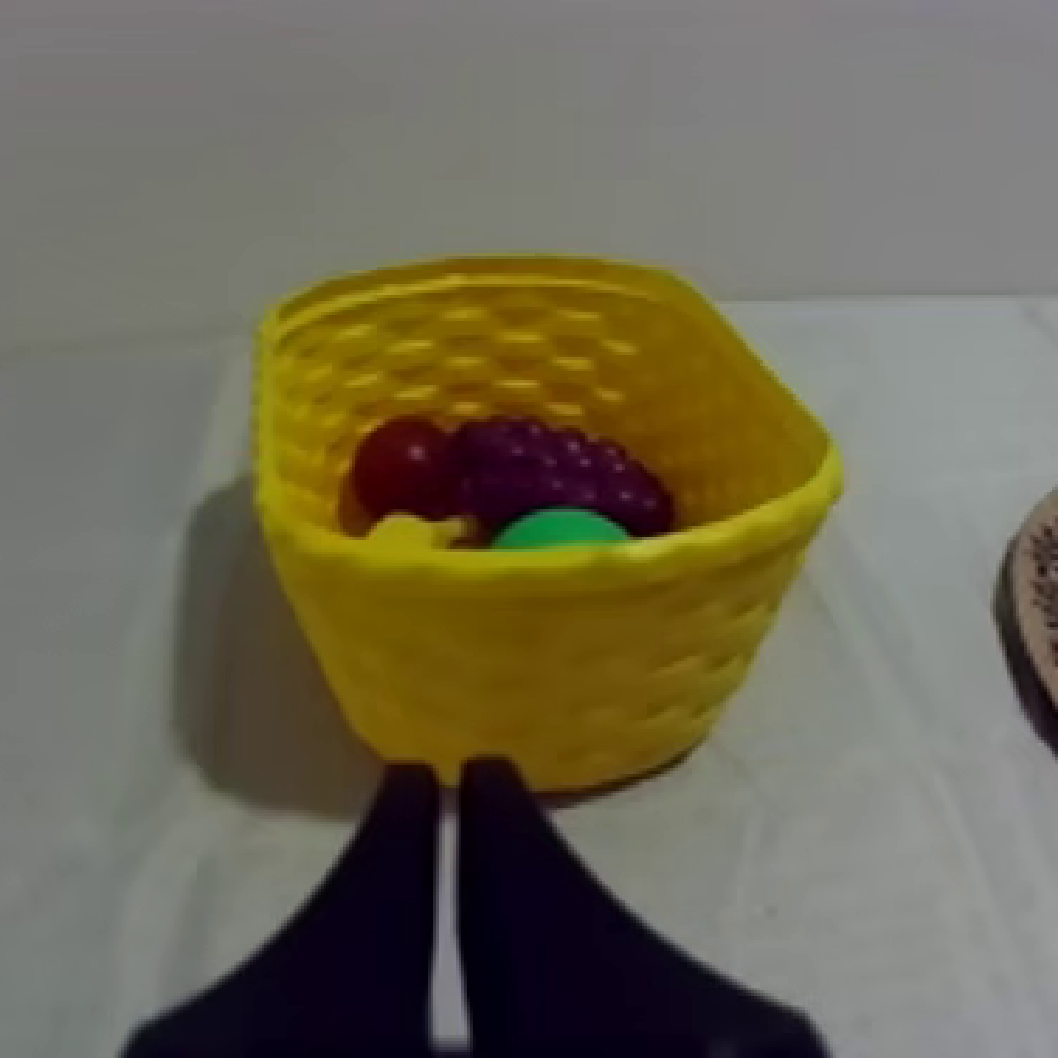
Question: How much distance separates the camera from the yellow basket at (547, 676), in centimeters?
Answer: 31.8 centimeters

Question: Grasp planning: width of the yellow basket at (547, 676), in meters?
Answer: 0.165 meters

